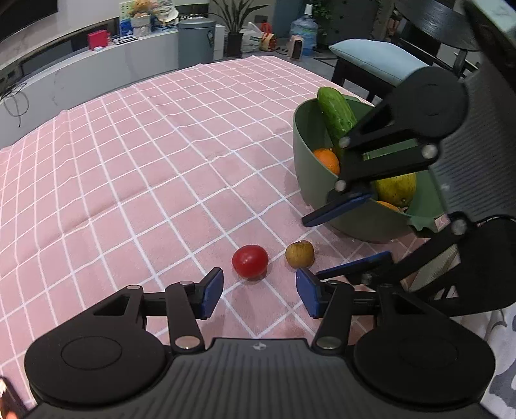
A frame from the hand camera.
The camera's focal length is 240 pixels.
- How broad is the tomato at x=250, y=261, in cm?
- 3.0 cm.
- How far off is the tomato at x=250, y=261 from the bowl at x=314, y=180, in cm?
- 8.6 cm.
- Tell me the distance between the camera and the tomato at x=250, y=261. I need it in cm.
- 19.0 cm.
